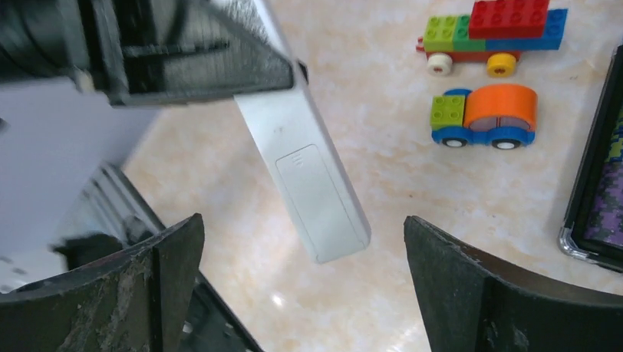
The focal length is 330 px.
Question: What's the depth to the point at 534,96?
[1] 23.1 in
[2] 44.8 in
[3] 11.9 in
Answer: 3

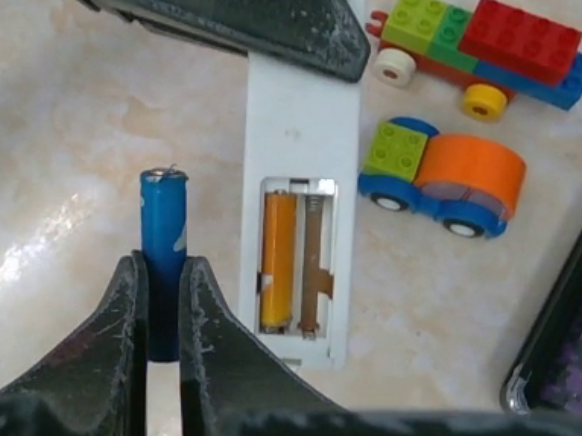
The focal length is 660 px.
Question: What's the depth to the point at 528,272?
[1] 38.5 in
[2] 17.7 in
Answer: 2

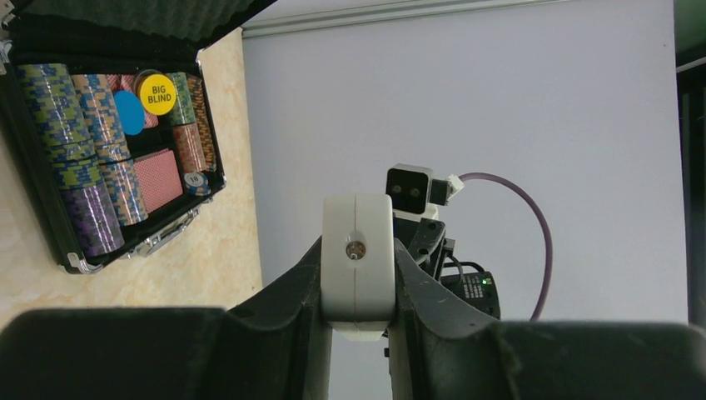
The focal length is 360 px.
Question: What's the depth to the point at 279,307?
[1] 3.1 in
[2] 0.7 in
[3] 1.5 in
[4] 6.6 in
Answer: 1

